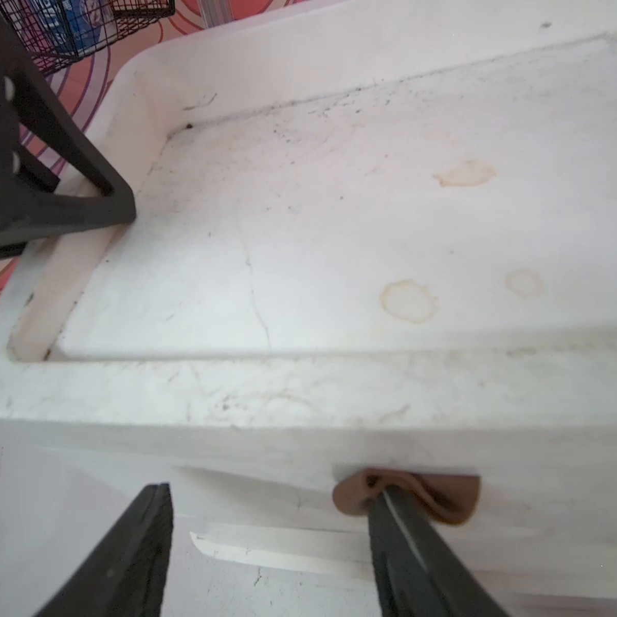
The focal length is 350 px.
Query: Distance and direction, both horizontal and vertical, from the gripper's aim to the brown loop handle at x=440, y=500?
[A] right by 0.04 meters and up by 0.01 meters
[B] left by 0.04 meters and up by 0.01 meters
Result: A
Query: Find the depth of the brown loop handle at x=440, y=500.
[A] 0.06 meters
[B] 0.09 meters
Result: B
